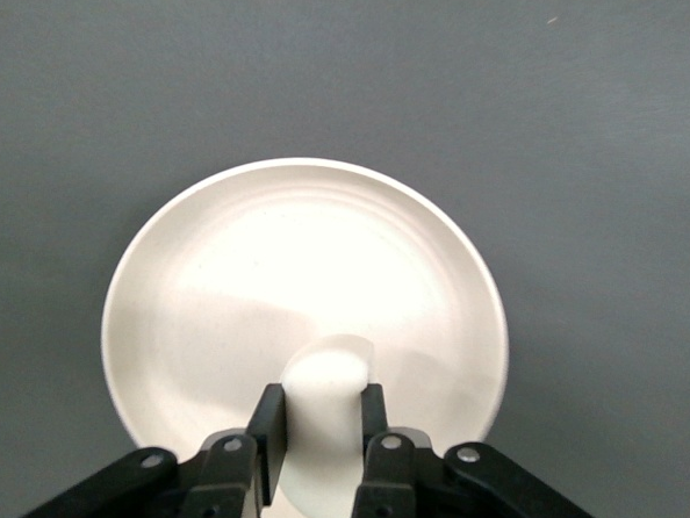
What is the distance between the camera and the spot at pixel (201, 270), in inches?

8.8 inches.

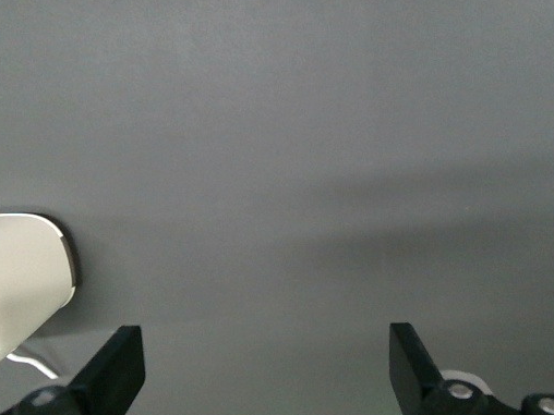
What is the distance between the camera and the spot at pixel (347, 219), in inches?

21.2 inches.

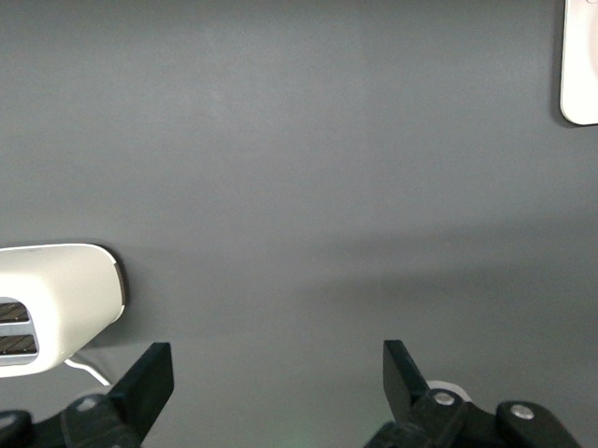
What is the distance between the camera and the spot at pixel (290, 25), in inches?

19.5 inches.

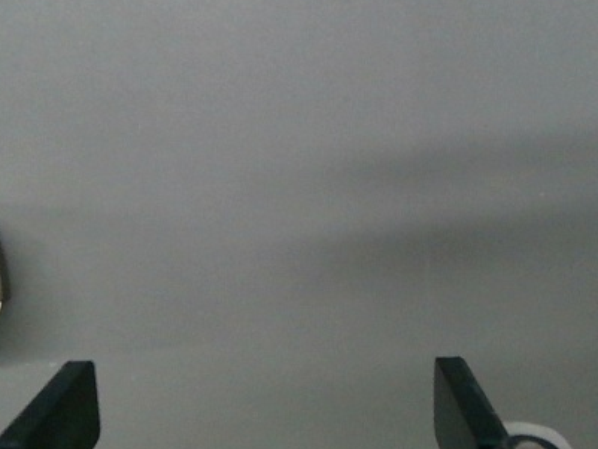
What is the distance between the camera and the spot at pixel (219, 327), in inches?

22.8 inches.

